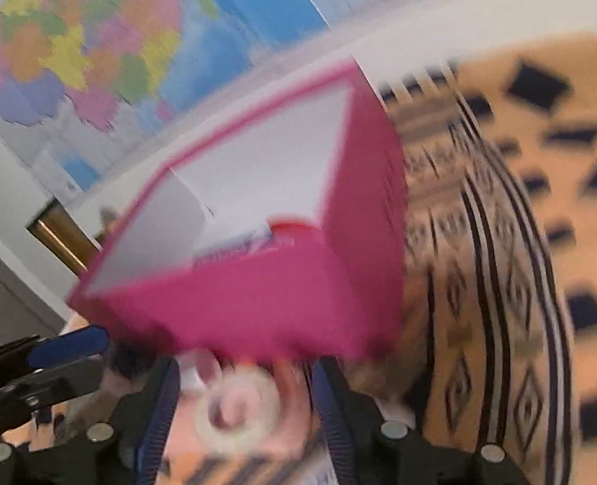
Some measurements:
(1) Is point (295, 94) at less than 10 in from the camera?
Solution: no
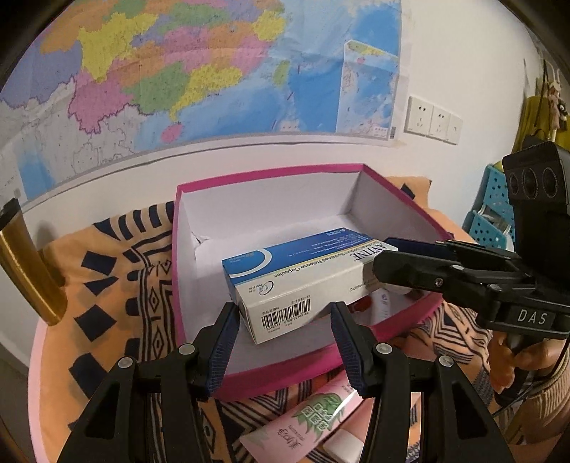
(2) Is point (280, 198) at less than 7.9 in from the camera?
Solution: no
